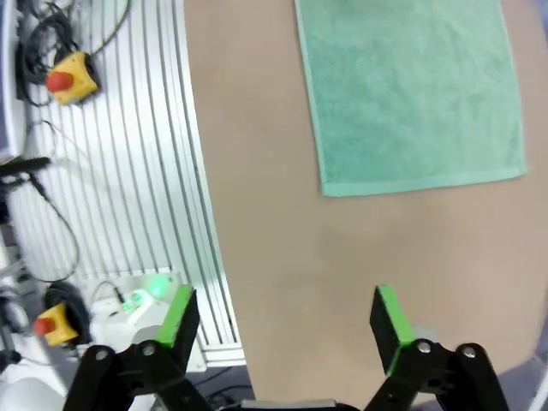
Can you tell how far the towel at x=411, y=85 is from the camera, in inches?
14.1 inches
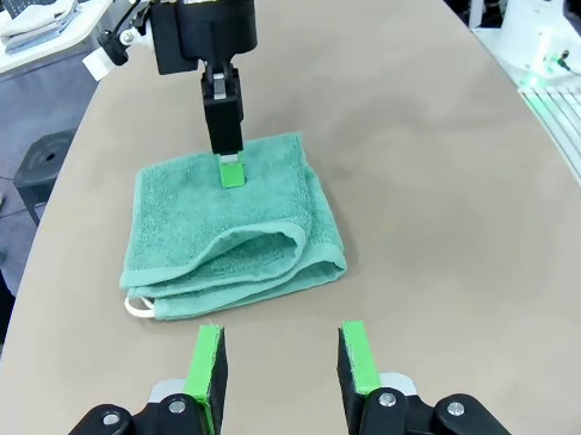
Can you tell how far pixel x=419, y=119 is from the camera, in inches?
18.7 inches
